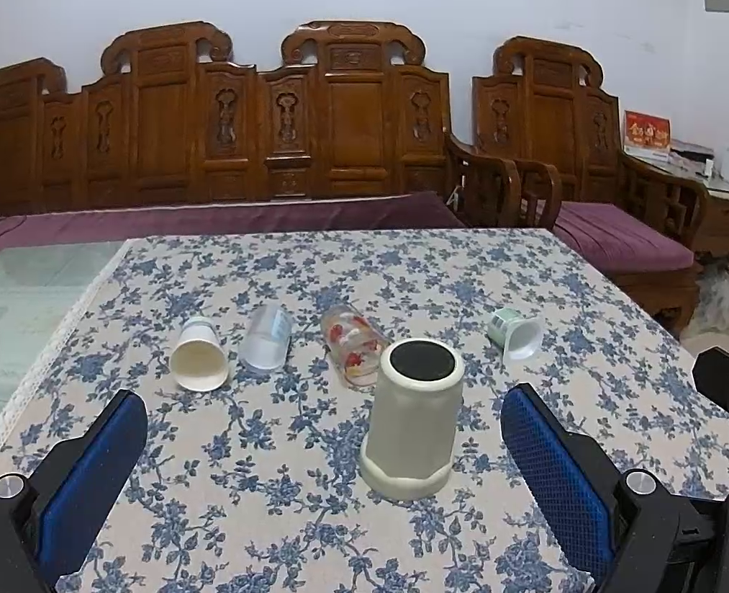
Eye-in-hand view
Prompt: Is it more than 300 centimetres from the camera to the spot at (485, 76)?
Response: no

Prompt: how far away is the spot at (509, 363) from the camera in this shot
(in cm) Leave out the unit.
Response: 56.7

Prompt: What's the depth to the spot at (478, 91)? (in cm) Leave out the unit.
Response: 152.1

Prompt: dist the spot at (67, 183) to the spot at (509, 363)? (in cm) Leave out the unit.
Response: 167.8

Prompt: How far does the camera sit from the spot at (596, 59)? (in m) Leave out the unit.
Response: 1.507

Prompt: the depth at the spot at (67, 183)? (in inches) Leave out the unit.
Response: 55.5

